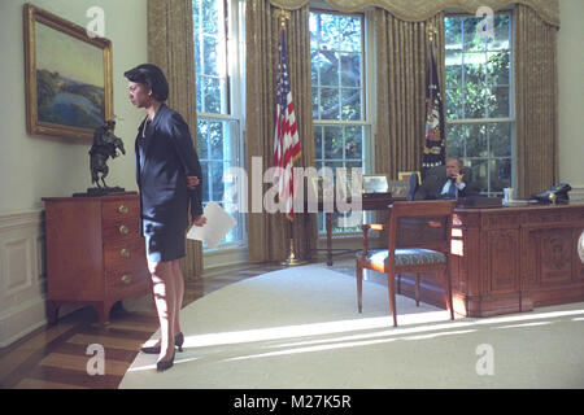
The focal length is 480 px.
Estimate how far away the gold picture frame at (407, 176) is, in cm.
698.0
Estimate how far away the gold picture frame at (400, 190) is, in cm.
664.1
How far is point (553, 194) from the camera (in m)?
4.074
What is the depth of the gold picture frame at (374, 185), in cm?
662.1
